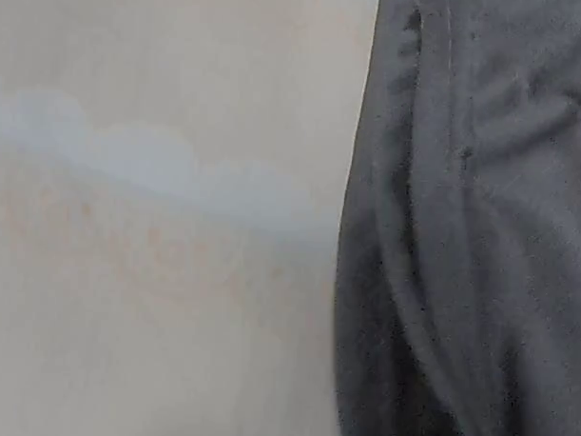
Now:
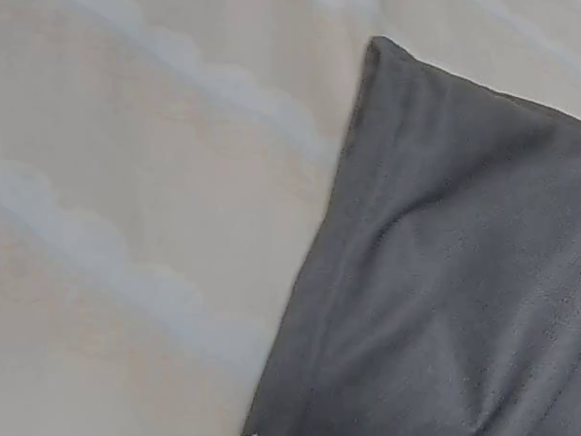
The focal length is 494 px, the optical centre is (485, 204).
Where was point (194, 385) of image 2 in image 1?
out of view
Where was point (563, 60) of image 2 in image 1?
out of view
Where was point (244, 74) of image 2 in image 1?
out of view
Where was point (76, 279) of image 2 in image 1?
out of view
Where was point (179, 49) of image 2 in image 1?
out of view
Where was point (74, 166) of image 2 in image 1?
out of view
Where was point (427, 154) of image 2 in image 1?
out of view
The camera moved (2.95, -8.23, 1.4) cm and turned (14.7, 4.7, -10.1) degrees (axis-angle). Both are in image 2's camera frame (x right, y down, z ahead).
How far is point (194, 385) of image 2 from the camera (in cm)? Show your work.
Match in image 1: out of view, so can't triangulate
Estimated depth ≈ 12.1 cm
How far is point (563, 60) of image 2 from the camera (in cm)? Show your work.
Match in image 1: out of view, so can't triangulate
Estimated depth ≈ 28.0 cm
